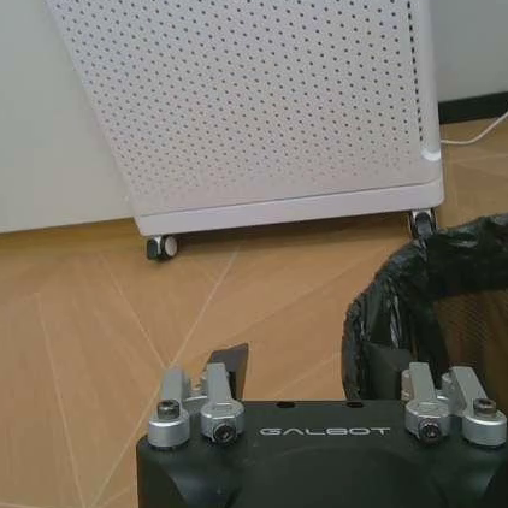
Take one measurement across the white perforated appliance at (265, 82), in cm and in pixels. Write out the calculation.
True size ≈ 53.3 cm
Edges: (89, 96), (433, 70)
Size in the image = √((433 - 89)² + (96 - 70)²) = 345 px
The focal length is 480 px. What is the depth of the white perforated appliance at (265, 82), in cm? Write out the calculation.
Depth = focal length × true size / size in the image = 480 × 53.3 / 345 = 74.2 cm
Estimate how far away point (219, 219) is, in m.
0.84
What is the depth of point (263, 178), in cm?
78.0
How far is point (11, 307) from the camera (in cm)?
90.7
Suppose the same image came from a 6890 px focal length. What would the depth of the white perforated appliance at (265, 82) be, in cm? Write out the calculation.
Depth = focal length × true size / size in the image = 6890 × 53.3 / 345 = 1064.5 cm
